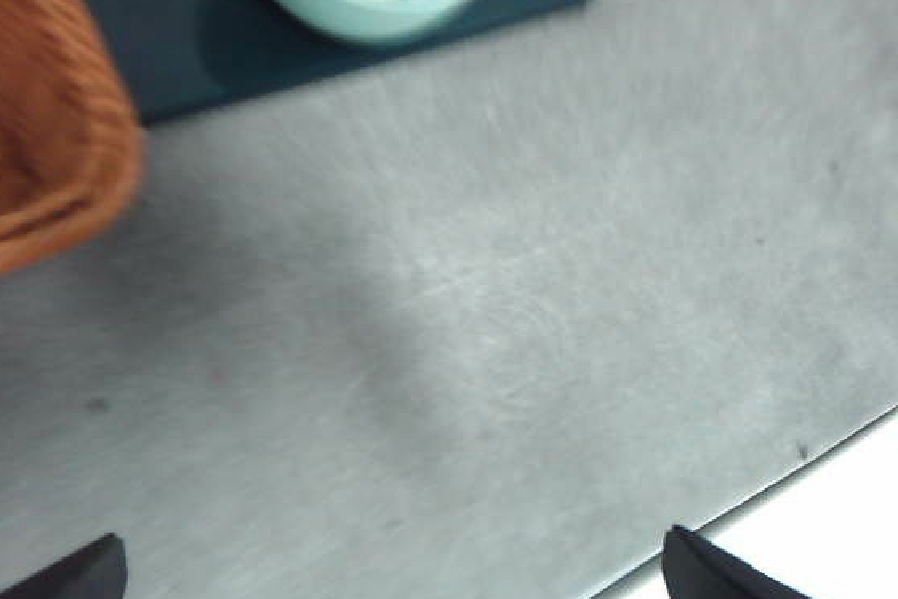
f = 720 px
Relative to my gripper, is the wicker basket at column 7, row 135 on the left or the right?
left
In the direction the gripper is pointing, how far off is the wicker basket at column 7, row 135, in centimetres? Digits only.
18.0
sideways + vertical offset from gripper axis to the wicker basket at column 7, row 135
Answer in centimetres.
14.6 left, 6.0 up
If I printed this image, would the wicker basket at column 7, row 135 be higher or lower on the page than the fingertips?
higher
